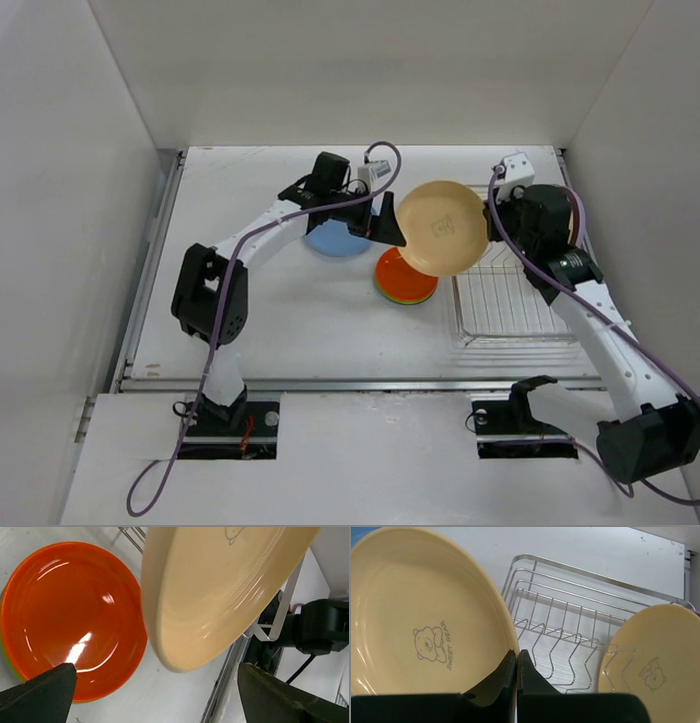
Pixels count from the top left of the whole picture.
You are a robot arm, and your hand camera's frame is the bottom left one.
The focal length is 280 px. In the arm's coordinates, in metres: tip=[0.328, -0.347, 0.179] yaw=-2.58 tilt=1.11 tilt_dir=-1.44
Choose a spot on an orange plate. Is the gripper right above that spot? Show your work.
Orange plate: pixel (71, 617)
Where the gripper would land: (50, 663)
Error right in the picture ≈ 0.014 m
Error up in the picture ≈ 0.045 m
Picture right, in the arm's axes = (cos(yaw), sin(yaw)) = (cos(-2.58), sin(-2.58)) = (-0.846, -0.533)
Picture up, in the arm's axes = (-sin(yaw), cos(yaw)) = (0.533, -0.846)
Move = error right · picture right + error up · picture up = 0.014 · (-0.846, -0.533) + 0.045 · (0.533, -0.846) = (0.012, -0.046) m
Target = tip + move = (0.328, -0.347) + (0.012, -0.046) = (0.340, -0.393) m
Length of the move = √(0.012² + (-0.046)²) = 0.048 m
Lined up (within 0.02 m)? 0.048 ≥ 0.02, so no
